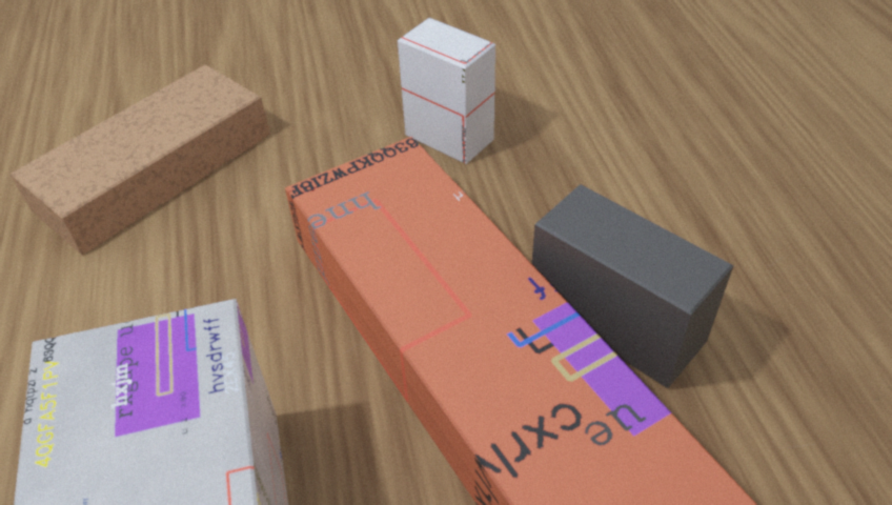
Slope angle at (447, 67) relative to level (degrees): 89
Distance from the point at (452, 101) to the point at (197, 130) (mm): 113
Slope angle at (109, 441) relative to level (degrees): 0
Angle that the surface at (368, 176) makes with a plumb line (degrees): 90
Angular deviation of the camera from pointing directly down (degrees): 43
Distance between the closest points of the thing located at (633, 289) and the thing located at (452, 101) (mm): 73
